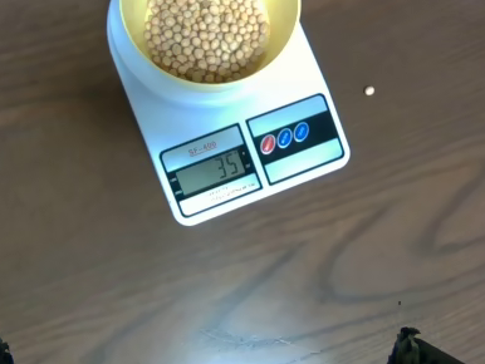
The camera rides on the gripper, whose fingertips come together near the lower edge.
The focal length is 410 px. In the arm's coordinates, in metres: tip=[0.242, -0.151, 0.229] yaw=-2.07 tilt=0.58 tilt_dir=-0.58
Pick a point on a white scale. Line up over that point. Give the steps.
White scale: at (248, 141)
Going straight down, the gripper lands at: (187, 293)
Offset right in the picture ≈ 0.046 m
Offset up in the picture ≈ 0.120 m
Picture right, in the arm's axes = (cos(yaw), sin(yaw)) = (cos(-2.07), sin(-2.07)) = (-0.479, -0.878)
Picture up, in the arm's axes = (-sin(yaw), cos(yaw)) = (0.878, -0.479)
Move = offset right × picture right + offset up × picture up = 0.046 × (-0.479, -0.878) + 0.120 × (0.878, -0.479) = (0.083, -0.098) m
Goal = tip + move = (0.242, -0.151) + (0.083, -0.098) = (0.325, -0.249) m
Length of the move = √(0.083² + (-0.098)²) = 0.128 m
Lined up before the move (within 0.02 m)? 0.128 ≥ 0.02, so no
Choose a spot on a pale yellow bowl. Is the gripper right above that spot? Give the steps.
Pale yellow bowl: at (279, 19)
Going straight down, the gripper lands at: (187, 293)
Offset right in the picture ≈ 0.064 m
Offset up in the picture ≈ 0.199 m
Picture right, in the arm's axes = (cos(yaw), sin(yaw)) = (cos(-2.07), sin(-2.07)) = (-0.479, -0.878)
Picture up, in the arm's axes = (-sin(yaw), cos(yaw)) = (0.878, -0.479)
Move = offset right × picture right + offset up × picture up = 0.064 × (-0.479, -0.878) + 0.199 × (0.878, -0.479) = (0.144, -0.152) m
Goal = tip + move = (0.242, -0.151) + (0.144, -0.152) = (0.386, -0.303) m
Length of the move = √(0.144² + (-0.152)²) = 0.209 m
Lined up (within 0.02 m)? 0.209 ≥ 0.02, so no
